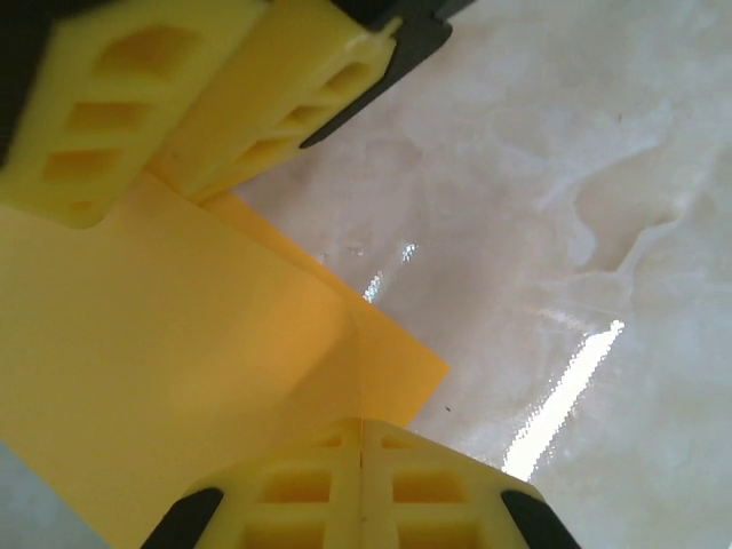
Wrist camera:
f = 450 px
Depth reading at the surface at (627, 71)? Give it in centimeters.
14.5 cm
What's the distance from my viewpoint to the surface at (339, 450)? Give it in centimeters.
7.6 cm
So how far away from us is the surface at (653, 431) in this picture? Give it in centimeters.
13.0 cm
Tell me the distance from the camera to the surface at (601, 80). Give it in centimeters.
14.5 cm
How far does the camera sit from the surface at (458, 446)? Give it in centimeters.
12.9 cm
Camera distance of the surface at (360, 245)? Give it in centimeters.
13.7 cm
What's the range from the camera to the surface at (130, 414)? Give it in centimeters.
12.8 cm
